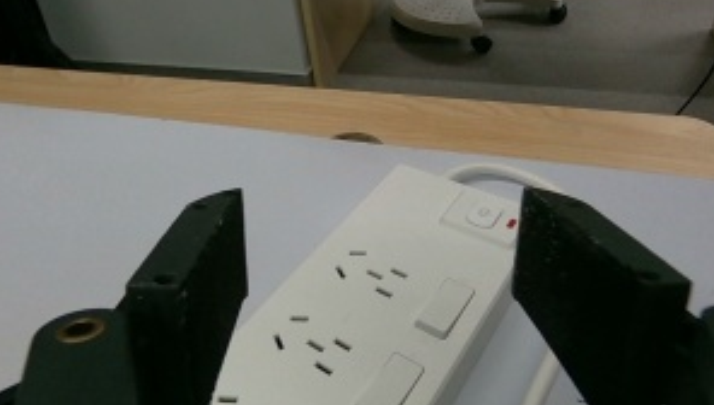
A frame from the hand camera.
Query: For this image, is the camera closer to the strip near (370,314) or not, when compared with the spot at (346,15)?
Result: yes
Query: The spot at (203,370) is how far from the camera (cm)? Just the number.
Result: 7.7
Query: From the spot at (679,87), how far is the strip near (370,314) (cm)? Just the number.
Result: 152.9
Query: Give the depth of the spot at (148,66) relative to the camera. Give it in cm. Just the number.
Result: 156.1
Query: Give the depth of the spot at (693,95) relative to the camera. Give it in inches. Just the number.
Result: 55.1
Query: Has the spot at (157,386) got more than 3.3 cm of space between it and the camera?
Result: yes
